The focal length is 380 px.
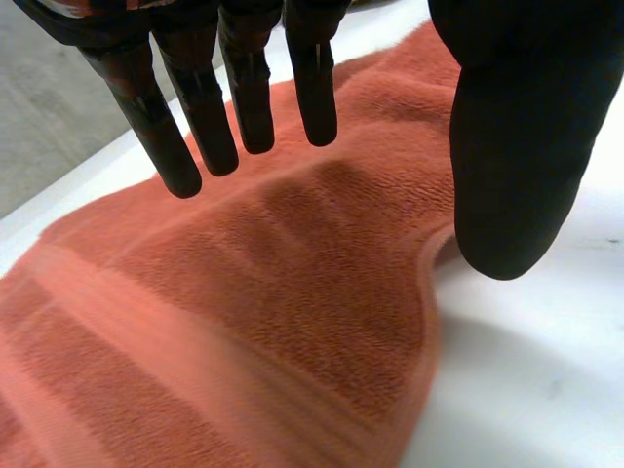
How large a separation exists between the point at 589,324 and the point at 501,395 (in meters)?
0.050

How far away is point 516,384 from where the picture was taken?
153mm

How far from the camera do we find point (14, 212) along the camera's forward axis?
2.030ft

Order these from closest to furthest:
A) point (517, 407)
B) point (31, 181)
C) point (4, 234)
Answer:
1. point (517, 407)
2. point (4, 234)
3. point (31, 181)

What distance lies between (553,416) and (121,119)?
2.561ft

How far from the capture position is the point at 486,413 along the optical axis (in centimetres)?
14.9

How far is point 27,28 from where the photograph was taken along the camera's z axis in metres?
0.599

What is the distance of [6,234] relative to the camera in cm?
52.1

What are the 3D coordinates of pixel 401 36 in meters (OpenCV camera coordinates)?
(0.098, -0.224, 0.424)

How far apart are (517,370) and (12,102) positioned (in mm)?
766

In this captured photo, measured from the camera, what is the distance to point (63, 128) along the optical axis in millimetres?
655

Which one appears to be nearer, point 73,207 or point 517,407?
point 517,407

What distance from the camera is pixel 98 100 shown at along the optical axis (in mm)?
683

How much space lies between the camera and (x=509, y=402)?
5.89 inches

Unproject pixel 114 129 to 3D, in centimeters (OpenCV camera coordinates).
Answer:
(-37.0, -20.2, 70.9)

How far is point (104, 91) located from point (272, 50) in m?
0.312

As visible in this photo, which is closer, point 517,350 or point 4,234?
point 517,350

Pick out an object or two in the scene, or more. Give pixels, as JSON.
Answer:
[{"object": "towel", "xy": [245, 323]}]
